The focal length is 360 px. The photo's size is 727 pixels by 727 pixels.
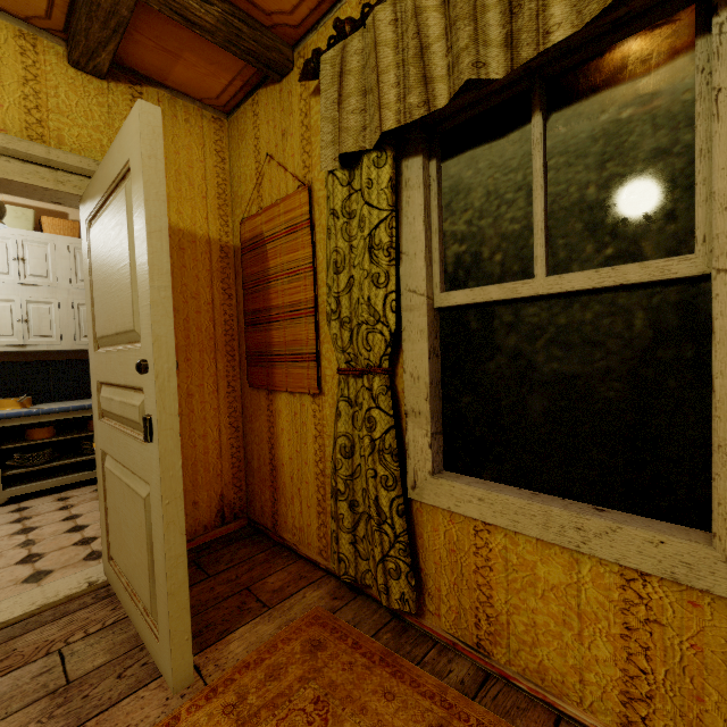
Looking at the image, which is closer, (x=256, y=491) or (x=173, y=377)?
(x=173, y=377)

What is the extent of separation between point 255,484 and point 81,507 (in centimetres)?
176

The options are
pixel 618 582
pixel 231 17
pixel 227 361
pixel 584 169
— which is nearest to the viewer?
pixel 618 582

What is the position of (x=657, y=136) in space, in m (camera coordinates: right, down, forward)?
(0.84, -0.65, 1.04)

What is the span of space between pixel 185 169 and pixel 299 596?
8.60 ft

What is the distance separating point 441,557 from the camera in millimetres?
1512

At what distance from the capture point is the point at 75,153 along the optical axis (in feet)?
6.16

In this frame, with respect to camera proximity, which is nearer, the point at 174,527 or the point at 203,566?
the point at 174,527

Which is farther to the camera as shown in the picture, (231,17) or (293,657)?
(231,17)

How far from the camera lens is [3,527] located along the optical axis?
2760 millimetres

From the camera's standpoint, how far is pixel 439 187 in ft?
4.94

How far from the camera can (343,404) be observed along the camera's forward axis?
1713 millimetres

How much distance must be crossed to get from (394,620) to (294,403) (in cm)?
120

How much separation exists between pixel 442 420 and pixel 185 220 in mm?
2041

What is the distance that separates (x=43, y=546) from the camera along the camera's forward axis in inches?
96.5

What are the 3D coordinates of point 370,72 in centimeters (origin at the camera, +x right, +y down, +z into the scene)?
(3, -114, 142)

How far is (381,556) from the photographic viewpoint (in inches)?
61.7

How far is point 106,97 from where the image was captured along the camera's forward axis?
204cm

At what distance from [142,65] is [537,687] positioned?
3.50 metres

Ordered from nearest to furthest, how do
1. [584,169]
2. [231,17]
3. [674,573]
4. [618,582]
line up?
1. [674,573]
2. [618,582]
3. [584,169]
4. [231,17]

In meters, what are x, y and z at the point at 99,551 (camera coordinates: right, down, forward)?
(-1.72, 1.22, 2.37)

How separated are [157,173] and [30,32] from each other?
1463 mm

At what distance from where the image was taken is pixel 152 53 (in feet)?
6.60
